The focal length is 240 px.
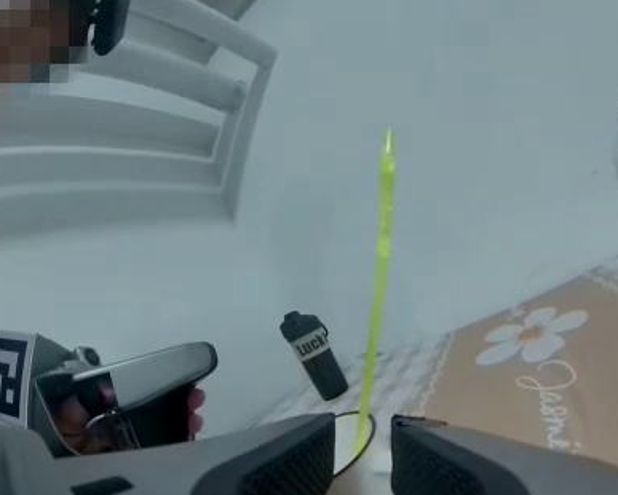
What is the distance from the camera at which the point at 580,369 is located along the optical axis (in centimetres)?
12.1

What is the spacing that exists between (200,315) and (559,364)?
0.864 m

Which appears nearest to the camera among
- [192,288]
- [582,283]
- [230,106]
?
[582,283]

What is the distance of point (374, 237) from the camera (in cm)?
61.5

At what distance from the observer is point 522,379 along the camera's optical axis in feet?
0.567

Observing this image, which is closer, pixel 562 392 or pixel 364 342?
pixel 562 392

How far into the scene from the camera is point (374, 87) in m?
0.608

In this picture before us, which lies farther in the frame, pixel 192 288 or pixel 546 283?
pixel 192 288

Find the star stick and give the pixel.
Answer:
(382,262)

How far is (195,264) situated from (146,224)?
222 millimetres

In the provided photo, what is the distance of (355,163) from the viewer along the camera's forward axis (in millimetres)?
649

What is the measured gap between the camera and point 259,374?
29.09 inches

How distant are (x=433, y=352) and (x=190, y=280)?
759 mm

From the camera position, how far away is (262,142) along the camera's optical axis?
895mm

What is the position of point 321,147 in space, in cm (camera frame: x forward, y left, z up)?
(72.2, -3.1, 29.8)

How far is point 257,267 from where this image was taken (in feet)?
3.057

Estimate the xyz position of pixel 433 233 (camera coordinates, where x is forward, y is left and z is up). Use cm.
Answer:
(51.5, -28.4, 4.0)

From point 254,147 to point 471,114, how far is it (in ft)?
2.397
